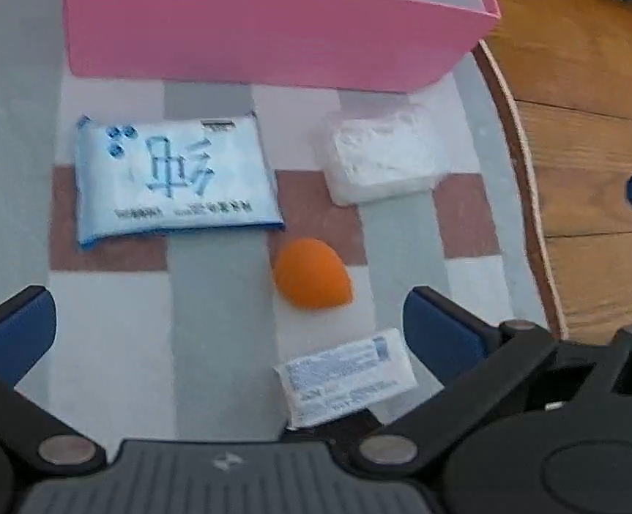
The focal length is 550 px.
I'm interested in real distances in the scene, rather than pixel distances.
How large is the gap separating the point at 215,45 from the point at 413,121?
157 mm

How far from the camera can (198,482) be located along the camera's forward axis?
0.187 feet

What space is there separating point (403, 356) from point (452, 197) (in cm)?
14.0

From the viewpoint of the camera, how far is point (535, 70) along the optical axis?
1.668 ft

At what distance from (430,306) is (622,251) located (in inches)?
17.65

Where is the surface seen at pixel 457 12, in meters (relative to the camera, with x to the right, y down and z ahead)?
(0.096, -0.152, 0.318)

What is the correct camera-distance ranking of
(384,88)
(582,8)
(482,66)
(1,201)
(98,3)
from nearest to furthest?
1. (98,3)
2. (1,201)
3. (384,88)
4. (482,66)
5. (582,8)

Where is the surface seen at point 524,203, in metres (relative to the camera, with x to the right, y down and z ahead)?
(0.178, -0.039, 0.438)

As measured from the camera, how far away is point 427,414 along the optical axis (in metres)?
0.07

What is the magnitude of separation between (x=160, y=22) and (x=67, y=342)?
19.4cm

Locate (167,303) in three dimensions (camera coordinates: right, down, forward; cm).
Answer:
(-8.6, 2.8, 31.0)

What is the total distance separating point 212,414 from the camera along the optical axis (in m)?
0.30

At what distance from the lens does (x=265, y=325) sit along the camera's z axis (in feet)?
1.08

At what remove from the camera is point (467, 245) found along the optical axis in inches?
15.87

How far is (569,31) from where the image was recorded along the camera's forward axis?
1.839 ft

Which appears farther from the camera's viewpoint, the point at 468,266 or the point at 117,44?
the point at 468,266

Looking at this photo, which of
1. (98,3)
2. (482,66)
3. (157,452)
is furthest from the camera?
(482,66)

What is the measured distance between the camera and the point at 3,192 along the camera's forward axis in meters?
0.29

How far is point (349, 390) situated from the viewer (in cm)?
31.5

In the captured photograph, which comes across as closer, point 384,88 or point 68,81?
point 68,81

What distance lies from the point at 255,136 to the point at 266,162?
0.063ft

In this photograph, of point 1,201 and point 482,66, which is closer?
point 1,201

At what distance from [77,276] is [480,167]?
31.6 centimetres
